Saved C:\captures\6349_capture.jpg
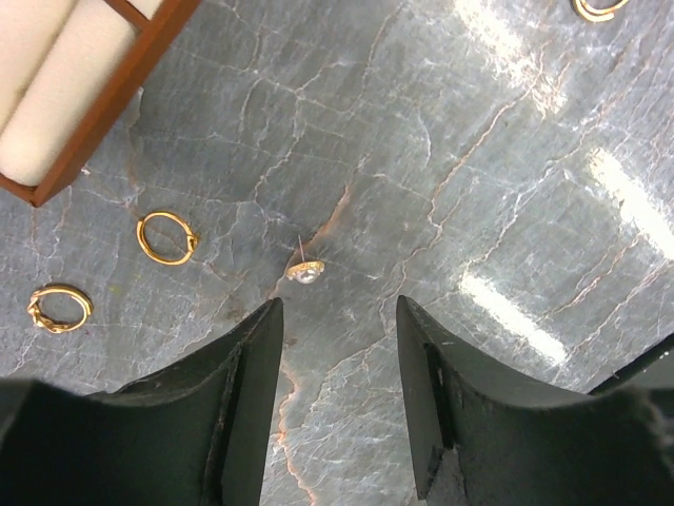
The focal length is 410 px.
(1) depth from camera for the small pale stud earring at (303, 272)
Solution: Roughly 16.6 cm.
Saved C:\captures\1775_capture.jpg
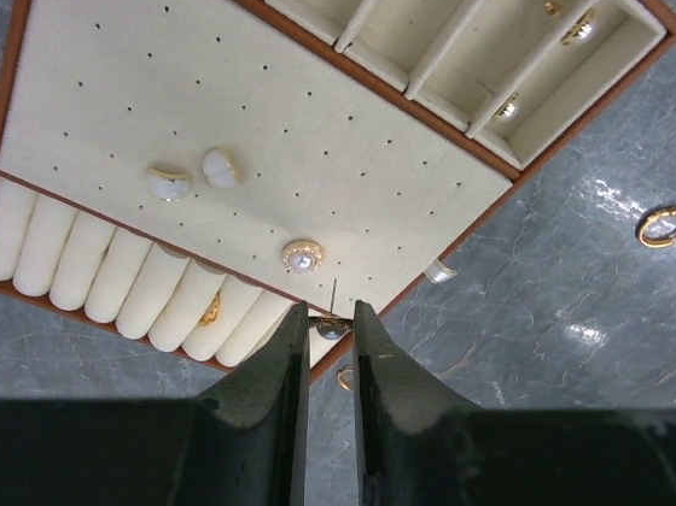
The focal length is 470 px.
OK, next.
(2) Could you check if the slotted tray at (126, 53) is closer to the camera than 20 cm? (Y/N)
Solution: Y
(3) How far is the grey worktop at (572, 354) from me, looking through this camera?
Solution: Looks like 26.0 cm.
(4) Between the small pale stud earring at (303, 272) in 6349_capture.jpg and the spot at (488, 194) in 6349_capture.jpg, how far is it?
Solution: The distance is about 7.8 cm.
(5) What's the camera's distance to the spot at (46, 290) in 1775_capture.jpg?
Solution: Somewhere near 19.9 cm.
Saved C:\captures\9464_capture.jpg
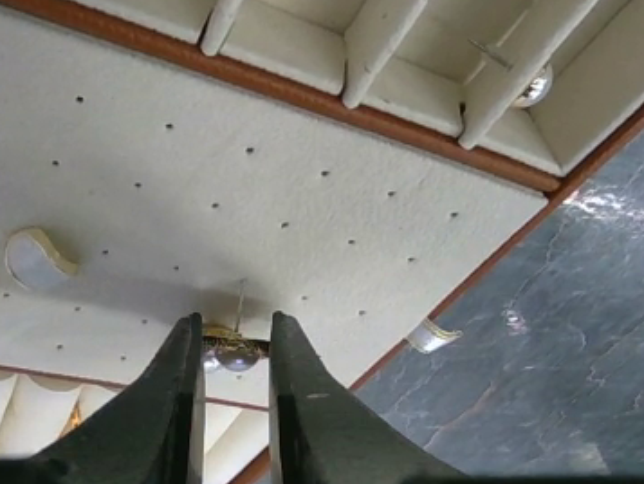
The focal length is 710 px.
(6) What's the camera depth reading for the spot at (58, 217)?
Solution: Estimated at 12.3 cm.
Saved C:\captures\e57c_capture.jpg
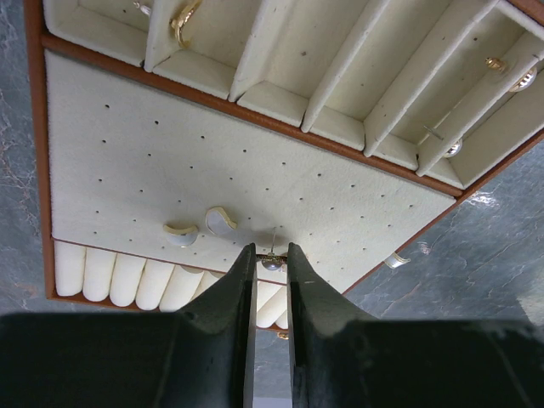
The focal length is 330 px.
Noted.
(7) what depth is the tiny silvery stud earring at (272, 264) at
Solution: 15.2 cm, roughly.
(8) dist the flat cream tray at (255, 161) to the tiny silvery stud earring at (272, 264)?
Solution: Around 5.5 cm.
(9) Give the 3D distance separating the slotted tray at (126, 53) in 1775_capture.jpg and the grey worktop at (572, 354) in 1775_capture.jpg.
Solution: About 25.4 cm, straight-line.
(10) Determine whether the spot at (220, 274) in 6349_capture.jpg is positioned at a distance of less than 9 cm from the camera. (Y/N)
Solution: N
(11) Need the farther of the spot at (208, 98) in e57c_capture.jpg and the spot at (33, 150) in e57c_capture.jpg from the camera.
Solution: The spot at (33, 150) in e57c_capture.jpg is farther.
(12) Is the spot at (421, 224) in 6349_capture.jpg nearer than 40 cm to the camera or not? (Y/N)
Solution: Y
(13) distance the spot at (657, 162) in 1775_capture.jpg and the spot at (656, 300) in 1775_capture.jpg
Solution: ~8.5 cm
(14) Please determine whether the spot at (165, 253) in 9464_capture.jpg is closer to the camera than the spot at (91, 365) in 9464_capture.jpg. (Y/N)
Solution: Y
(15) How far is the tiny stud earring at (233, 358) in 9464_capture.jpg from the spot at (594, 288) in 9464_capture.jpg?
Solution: Straight line: 11.3 cm.
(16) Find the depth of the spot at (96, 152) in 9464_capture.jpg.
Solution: It's roughly 11.4 cm from the lens.
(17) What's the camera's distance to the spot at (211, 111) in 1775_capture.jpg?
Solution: I'd say 14.5 cm.
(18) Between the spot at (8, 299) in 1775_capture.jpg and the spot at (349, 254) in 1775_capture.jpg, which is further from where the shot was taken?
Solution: The spot at (8, 299) in 1775_capture.jpg.
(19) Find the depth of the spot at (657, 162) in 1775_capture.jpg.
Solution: Roughly 18.0 cm.
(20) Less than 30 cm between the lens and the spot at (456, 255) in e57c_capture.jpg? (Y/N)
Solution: Y
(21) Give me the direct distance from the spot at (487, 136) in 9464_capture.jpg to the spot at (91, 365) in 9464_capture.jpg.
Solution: Close to 10.0 cm.
